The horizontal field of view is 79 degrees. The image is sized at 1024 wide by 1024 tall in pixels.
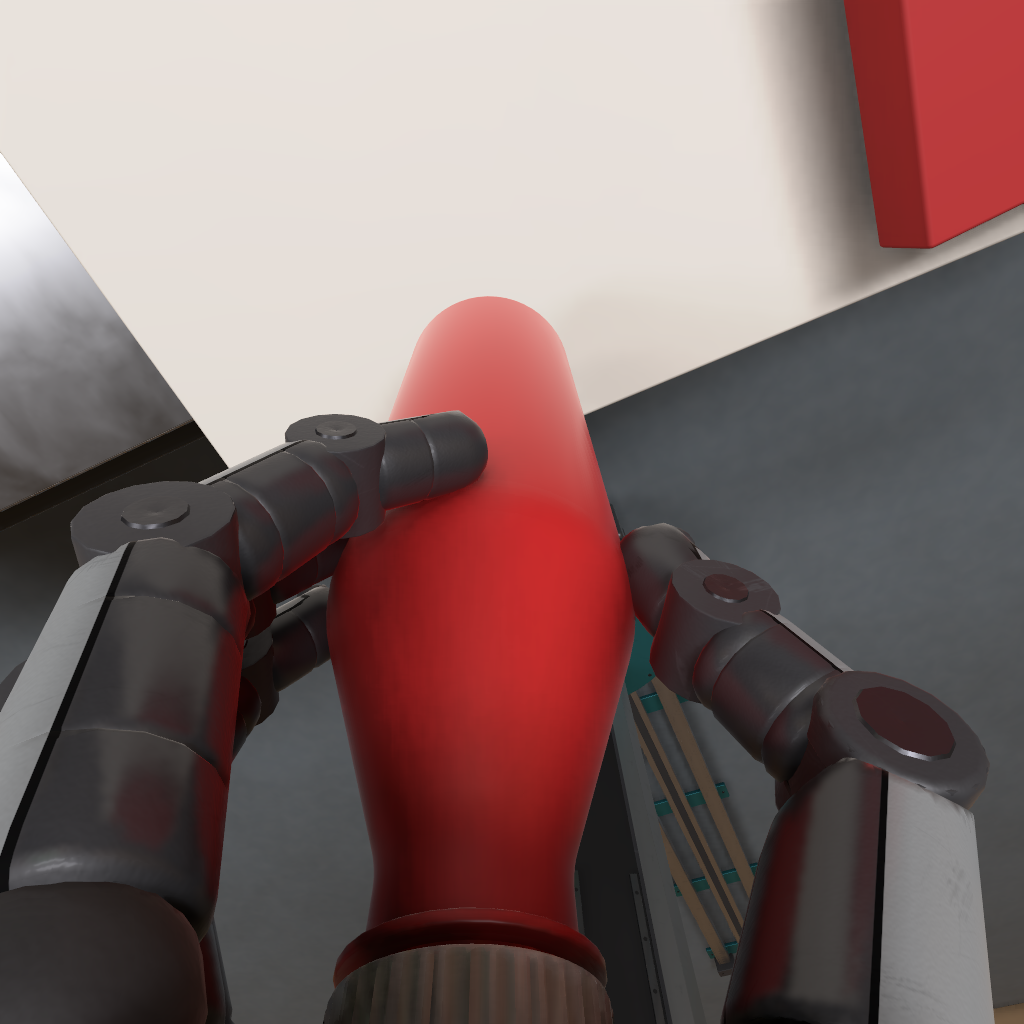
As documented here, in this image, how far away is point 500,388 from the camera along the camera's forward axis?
16.0cm

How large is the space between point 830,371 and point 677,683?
4.470ft

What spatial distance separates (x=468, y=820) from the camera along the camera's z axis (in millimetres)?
81

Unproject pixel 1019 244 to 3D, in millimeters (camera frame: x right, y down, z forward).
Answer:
(956, -504, 1169)

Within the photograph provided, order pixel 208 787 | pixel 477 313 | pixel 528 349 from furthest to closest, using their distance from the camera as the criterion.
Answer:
pixel 477 313 → pixel 528 349 → pixel 208 787

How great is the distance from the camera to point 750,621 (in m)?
0.10

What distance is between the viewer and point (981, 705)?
5.693 feet

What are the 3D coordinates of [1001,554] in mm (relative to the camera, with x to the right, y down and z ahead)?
(1181, 103, 1498)

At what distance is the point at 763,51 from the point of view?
25.5 centimetres

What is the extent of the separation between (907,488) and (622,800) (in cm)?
97.6

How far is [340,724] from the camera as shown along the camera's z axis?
1743 mm

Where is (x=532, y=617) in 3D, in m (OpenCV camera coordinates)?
(0.003, 0.017, 0.101)

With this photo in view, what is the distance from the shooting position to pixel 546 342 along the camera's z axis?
0.709 feet

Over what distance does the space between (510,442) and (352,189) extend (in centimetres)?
20.5

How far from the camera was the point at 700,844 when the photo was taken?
1971mm

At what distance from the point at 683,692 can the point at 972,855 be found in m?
0.05

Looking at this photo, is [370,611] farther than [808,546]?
No

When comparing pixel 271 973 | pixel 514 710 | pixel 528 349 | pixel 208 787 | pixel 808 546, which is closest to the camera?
pixel 208 787

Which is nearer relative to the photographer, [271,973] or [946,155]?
[946,155]

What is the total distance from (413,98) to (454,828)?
28.3cm

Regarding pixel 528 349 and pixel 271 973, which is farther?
pixel 271 973

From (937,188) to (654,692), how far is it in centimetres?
159.9

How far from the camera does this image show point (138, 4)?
245mm
